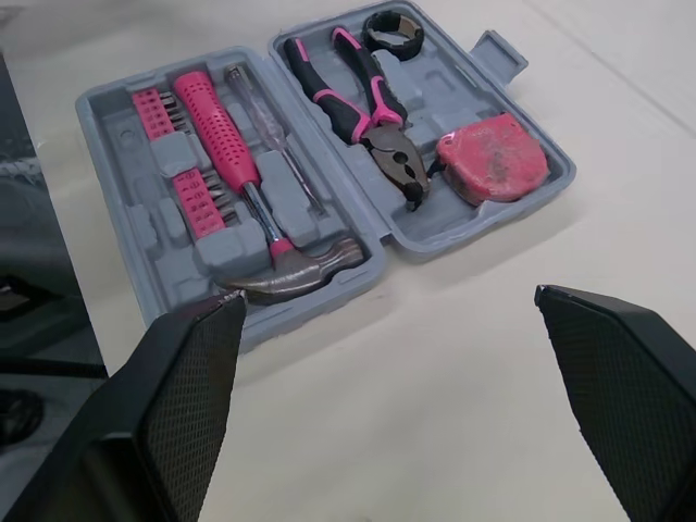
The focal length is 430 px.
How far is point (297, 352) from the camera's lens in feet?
0.720

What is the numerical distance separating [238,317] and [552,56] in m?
0.354

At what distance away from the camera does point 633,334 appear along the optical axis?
0.224 feet

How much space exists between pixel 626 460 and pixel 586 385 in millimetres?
15

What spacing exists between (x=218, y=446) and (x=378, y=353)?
5.78 inches

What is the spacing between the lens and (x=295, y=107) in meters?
0.272

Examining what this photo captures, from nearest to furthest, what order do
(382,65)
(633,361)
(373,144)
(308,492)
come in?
1. (633,361)
2. (308,492)
3. (373,144)
4. (382,65)

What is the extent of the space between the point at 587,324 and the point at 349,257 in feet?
0.503

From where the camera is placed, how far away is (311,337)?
22.3 cm

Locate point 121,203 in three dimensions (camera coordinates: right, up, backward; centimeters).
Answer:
(-12.6, 3.3, -23.5)

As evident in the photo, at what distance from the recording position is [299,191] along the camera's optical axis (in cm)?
24.4

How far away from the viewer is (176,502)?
0.064m

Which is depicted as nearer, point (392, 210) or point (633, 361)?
point (633, 361)

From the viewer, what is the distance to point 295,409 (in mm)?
207

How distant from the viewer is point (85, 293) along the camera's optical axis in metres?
0.231

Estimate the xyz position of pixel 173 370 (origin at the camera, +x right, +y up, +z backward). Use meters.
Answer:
(-0.026, -0.016, -0.064)

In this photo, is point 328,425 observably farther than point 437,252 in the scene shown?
No

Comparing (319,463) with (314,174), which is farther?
(314,174)

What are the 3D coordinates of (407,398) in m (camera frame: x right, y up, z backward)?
(0.029, -0.067, -0.211)

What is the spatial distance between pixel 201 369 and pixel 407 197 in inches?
7.34

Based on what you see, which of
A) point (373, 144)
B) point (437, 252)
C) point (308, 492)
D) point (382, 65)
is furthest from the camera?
point (382, 65)

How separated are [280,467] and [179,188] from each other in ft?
0.512

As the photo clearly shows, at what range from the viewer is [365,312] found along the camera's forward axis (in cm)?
23.1
